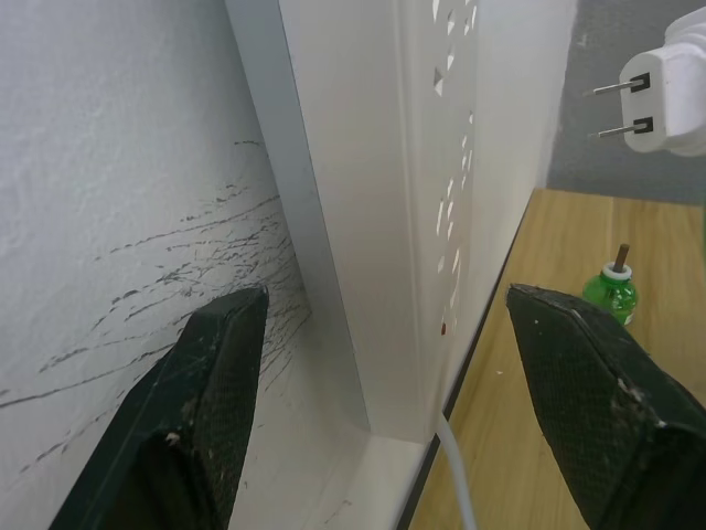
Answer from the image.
**Let me know the depth of pixel x=204, y=396. [centimeters]**
6.1 cm.

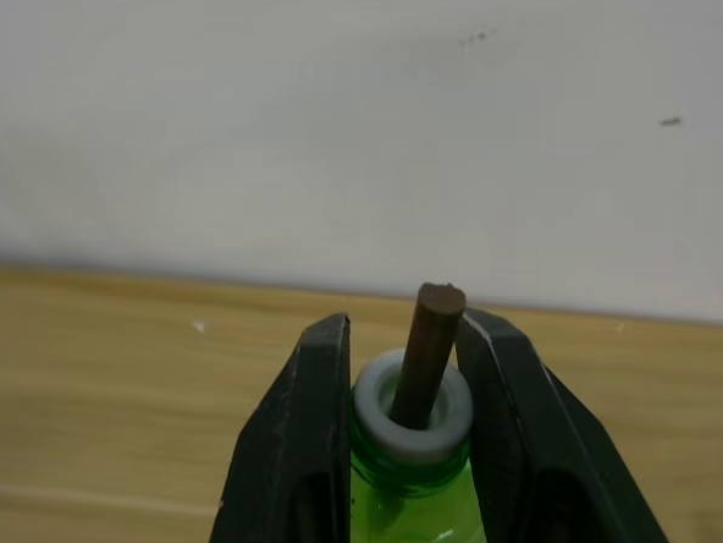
**Let me know the depth of the wick bottle at x=414, y=471. [centimeters]**
7.9 cm.

